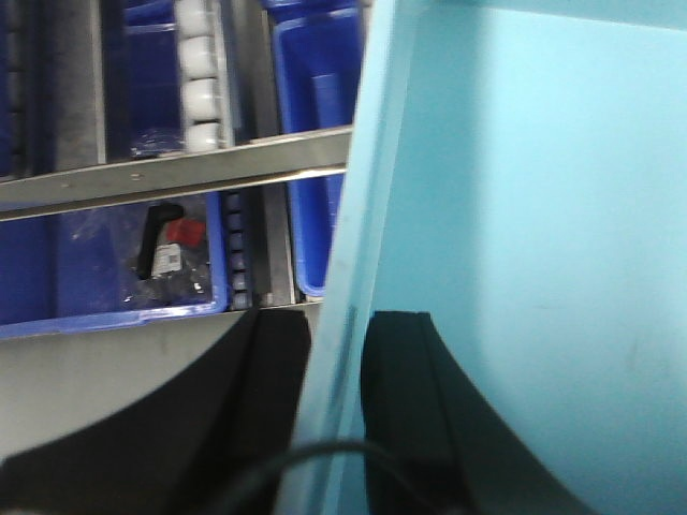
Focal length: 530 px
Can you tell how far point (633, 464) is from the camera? 17.6cm.
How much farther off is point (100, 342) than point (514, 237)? 74.8cm.
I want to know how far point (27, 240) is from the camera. 92.5cm.
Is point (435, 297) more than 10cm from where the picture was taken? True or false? True.
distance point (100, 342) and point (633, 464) 91.2cm.
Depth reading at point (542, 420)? 17.8cm.
